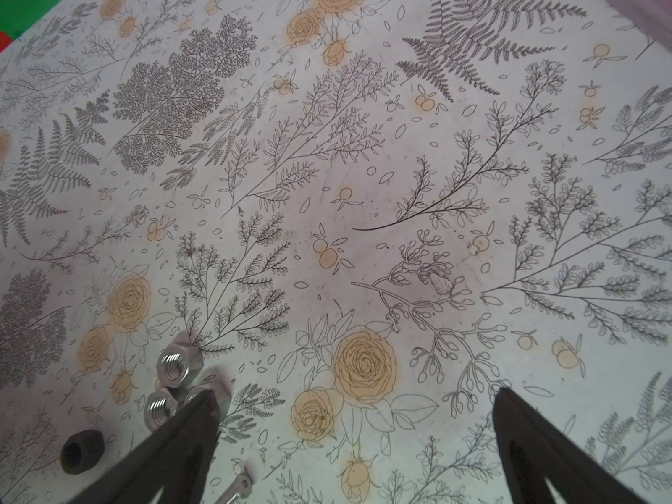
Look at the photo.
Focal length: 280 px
1. depth of the surface at column 386, row 449
(a) 159 mm
(b) 69 mm
(c) 240 mm
(d) 105 mm
a
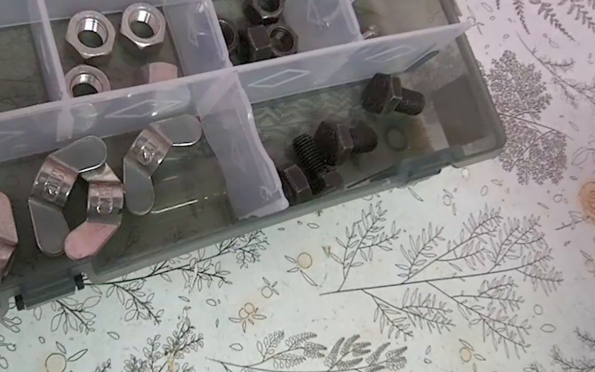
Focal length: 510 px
2. depth of the surface at column 512, row 45
(a) 385 mm
(b) 144 mm
(c) 235 mm
a
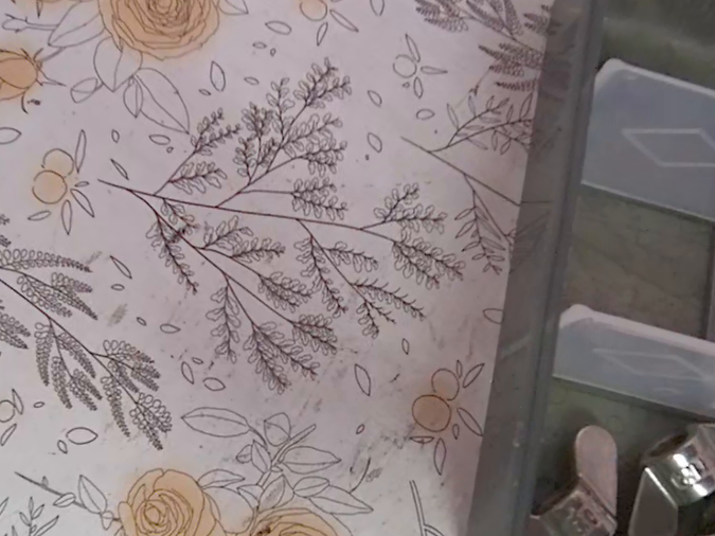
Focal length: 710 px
3. depth of the surface at column 321, row 335
(a) 138 mm
(b) 226 mm
b
